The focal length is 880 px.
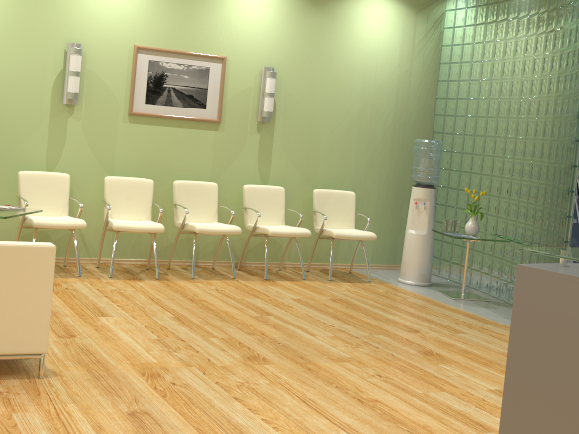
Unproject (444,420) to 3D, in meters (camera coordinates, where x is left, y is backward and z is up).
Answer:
(-0.83, -4.88, -1.09)

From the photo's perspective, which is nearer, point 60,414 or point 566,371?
point 566,371

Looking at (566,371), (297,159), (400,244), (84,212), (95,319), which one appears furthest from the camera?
(400,244)

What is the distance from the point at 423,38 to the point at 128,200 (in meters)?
3.94

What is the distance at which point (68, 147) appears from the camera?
8.36 metres

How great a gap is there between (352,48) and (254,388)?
5.45m

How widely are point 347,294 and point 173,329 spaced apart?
2523 millimetres

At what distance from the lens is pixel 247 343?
609 centimetres

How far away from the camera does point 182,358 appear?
554cm

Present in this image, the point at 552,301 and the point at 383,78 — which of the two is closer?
the point at 552,301

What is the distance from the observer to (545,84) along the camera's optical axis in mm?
8285

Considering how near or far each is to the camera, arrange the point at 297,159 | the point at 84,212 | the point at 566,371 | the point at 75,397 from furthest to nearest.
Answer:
the point at 297,159
the point at 84,212
the point at 75,397
the point at 566,371

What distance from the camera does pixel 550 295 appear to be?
3.15 m

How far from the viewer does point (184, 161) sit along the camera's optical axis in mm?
8927

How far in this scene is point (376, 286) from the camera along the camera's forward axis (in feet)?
29.5

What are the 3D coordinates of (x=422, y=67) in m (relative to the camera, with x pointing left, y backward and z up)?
(-1.50, -10.11, 1.71)

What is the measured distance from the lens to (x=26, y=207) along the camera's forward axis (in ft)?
25.3

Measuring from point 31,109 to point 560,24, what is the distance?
16.1 feet

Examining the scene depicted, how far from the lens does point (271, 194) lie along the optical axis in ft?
30.3

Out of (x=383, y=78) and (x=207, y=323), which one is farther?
(x=383, y=78)

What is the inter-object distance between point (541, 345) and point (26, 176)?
19.5 feet

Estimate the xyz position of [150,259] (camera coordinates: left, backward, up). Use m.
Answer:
(1.35, -8.57, -0.41)

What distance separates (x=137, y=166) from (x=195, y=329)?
284cm
